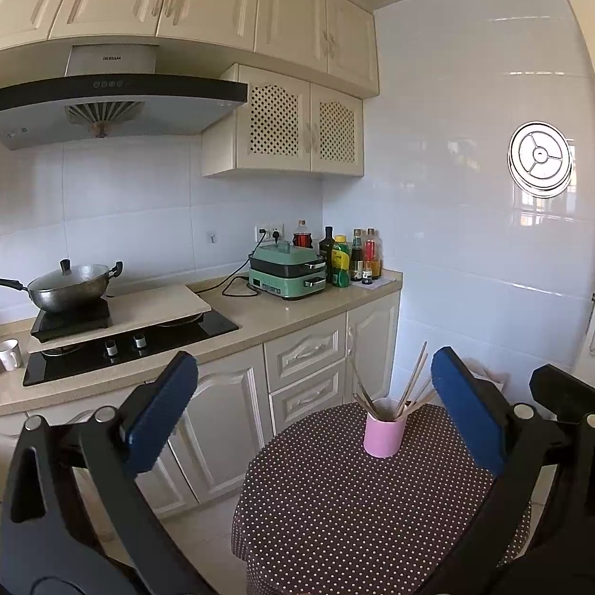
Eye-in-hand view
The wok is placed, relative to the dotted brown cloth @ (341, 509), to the left in this shot.
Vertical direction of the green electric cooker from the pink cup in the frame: up
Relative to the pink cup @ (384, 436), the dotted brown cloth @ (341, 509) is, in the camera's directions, 0.088 m to the left, 0.096 m down and 0.107 m back.
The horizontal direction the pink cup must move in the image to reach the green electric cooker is left.
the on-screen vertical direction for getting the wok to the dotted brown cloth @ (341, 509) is down
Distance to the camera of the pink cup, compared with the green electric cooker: closer.
